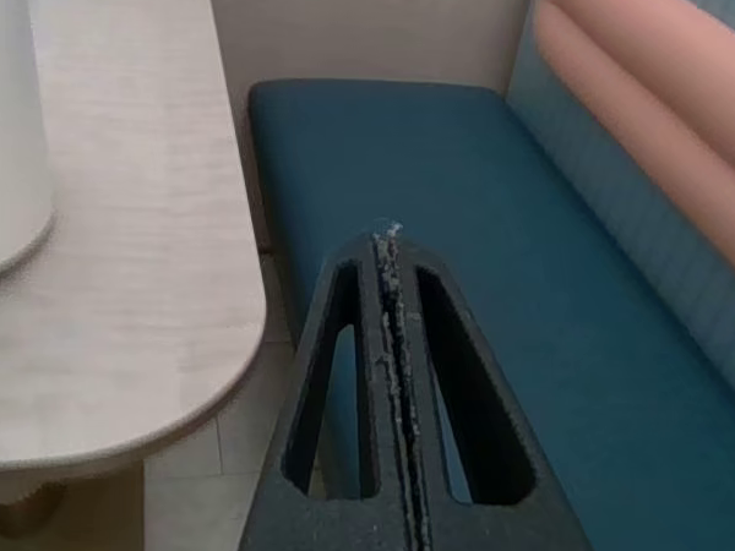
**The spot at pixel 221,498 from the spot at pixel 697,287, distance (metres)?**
0.825 metres

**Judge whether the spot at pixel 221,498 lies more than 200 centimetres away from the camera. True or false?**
false

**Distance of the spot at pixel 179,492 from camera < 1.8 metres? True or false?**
true

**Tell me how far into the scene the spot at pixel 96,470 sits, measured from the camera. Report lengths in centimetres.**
46.2 centimetres

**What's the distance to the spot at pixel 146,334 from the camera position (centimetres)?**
54.1 centimetres

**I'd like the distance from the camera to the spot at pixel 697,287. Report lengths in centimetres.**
115.2 centimetres

